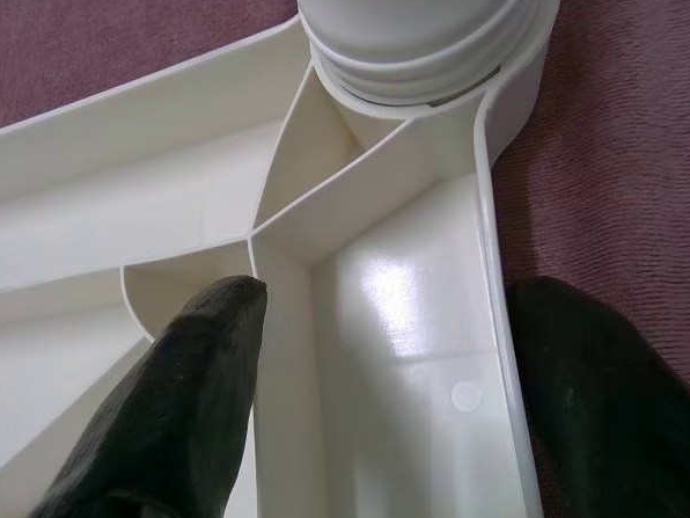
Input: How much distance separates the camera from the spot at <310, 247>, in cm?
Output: 12.9 cm
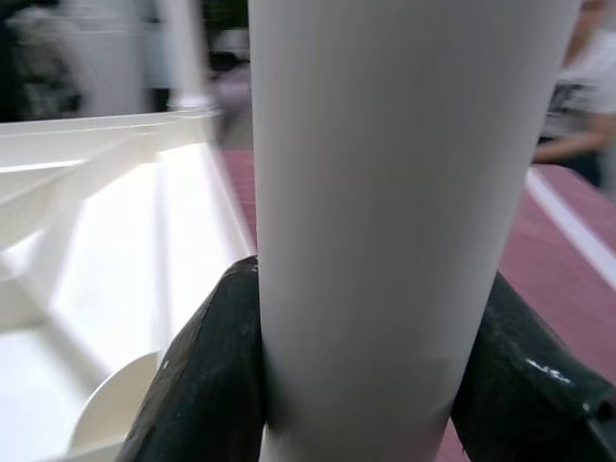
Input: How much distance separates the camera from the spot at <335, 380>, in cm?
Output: 5.9 cm
